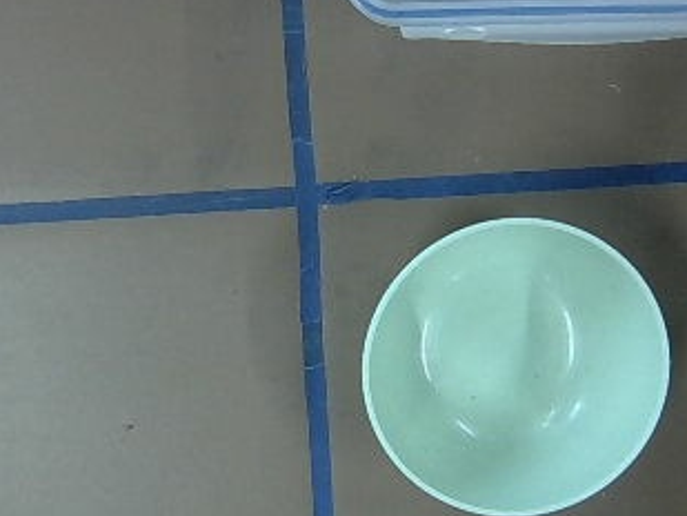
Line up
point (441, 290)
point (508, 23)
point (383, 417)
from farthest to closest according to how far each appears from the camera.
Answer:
1. point (441, 290)
2. point (383, 417)
3. point (508, 23)

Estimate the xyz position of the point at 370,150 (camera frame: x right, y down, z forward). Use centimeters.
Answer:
(1.3, -5.2, 49.4)

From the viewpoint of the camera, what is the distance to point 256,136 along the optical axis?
0.491 m

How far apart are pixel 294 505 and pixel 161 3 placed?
25.6 centimetres

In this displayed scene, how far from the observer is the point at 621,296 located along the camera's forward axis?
1.530ft

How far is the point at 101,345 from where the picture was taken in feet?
1.652

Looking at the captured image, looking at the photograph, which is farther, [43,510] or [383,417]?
[43,510]

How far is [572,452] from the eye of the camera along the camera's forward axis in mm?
485

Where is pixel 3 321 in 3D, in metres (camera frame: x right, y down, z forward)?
(-0.167, 0.031, 0.499)

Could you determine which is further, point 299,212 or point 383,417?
point 299,212

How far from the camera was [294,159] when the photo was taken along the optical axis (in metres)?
0.493

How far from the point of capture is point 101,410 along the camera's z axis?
50.9 centimetres

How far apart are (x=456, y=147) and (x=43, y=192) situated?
0.200m

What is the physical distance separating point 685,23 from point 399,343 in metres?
0.188

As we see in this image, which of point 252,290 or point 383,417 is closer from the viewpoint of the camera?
point 383,417

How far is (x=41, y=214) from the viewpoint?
1.615 ft

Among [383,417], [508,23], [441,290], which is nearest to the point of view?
[508,23]

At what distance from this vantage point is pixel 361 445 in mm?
517

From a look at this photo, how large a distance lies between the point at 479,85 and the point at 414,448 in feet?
0.569

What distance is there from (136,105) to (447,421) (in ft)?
0.702

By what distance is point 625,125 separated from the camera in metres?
0.496

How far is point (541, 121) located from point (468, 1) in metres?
0.100

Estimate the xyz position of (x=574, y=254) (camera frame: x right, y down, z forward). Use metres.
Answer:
(0.105, -0.001, 0.470)
